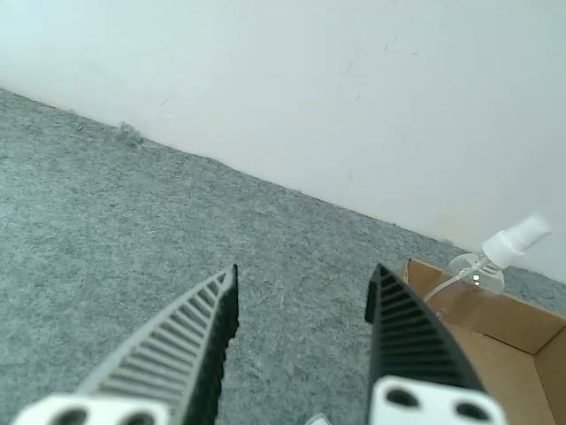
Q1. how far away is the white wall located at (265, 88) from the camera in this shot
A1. 0.42 meters.

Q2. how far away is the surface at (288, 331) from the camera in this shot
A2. 0.32 meters.

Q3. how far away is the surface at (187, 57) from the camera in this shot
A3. 0.41 meters.

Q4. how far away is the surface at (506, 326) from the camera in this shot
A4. 0.37 meters.

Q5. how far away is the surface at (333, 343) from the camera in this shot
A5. 0.32 meters.

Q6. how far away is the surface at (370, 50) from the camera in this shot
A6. 0.39 meters.

